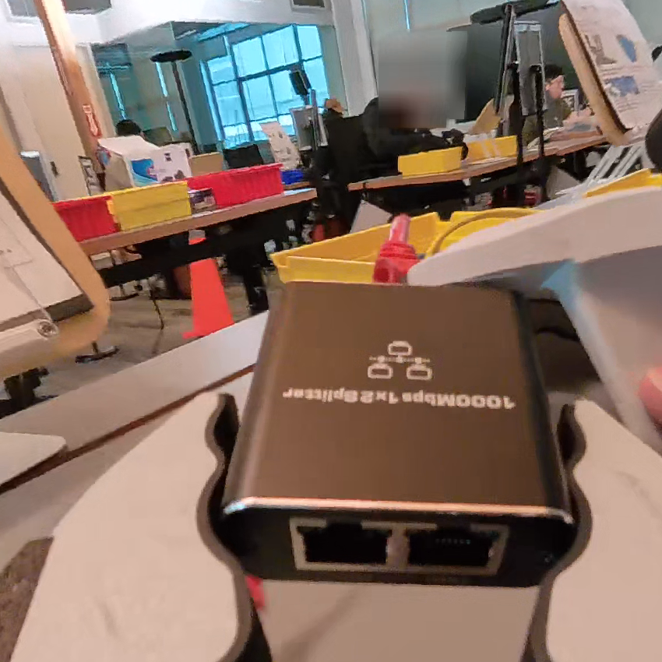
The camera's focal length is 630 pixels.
How much distance separates the camera from the spot at pixel 655,359? Use a full sentence. Answer: From where the picture was taken, the spot at pixel 655,359 is about 12.3 cm away.
depth check: the black switch @ 398,420 beyond the spot at pixel 637,96? Answer: no
Which sits further from the lens, the spot at pixel 572,371 or the spot at pixel 512,519? Use a full sentence. Answer: Measured from the camera, the farther of the spot at pixel 512,519 and the spot at pixel 572,371 is the spot at pixel 572,371.
